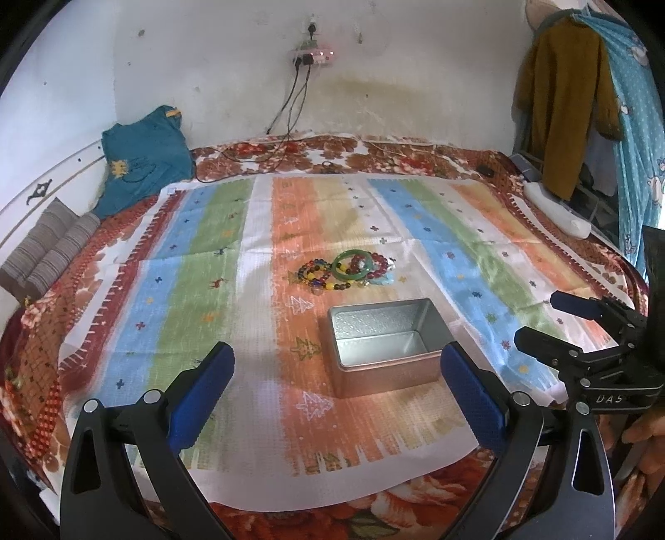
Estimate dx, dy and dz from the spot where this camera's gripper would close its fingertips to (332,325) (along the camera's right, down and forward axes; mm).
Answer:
(-5, 25, 160)

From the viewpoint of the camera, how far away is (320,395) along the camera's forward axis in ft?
0.920

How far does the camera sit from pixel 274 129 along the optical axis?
97.9cm

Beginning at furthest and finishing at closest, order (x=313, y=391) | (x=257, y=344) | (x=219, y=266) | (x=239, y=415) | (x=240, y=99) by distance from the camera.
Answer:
1. (x=240, y=99)
2. (x=219, y=266)
3. (x=257, y=344)
4. (x=313, y=391)
5. (x=239, y=415)

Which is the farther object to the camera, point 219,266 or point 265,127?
point 265,127

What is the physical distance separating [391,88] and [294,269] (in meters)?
0.997

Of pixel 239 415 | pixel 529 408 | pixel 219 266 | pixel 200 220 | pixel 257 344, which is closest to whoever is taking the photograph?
pixel 529 408

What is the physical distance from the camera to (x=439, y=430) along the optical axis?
23.4 centimetres

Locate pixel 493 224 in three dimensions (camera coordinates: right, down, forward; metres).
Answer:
(0.484, -0.153, 0.678)

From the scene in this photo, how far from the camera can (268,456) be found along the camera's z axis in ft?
0.681

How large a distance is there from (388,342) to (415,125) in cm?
110.8

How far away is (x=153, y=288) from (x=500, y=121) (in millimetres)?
1644

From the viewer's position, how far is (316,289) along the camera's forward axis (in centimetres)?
42.5

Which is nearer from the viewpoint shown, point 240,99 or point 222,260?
point 222,260

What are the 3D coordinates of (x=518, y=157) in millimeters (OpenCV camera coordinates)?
(1011, -649, 1046)

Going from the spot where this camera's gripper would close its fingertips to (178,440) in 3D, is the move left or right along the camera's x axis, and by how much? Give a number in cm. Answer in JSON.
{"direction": "left", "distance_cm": 5.0}

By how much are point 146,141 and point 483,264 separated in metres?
1.266

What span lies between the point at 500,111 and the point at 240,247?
1.458 metres

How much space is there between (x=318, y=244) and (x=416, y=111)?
948 mm

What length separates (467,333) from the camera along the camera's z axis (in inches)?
13.55

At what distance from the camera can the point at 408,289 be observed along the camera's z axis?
0.436 m

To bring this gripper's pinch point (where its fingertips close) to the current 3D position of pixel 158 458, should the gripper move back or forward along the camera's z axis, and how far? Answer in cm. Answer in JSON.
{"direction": "back", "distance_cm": 9.0}

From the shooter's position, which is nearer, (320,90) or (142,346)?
(142,346)

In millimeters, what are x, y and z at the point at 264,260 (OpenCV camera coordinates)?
(-136, -26, 466)

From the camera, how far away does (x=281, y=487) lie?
0.590 feet

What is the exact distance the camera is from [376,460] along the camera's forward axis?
0.209 meters

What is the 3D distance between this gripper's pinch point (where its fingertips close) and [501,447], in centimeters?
9.5
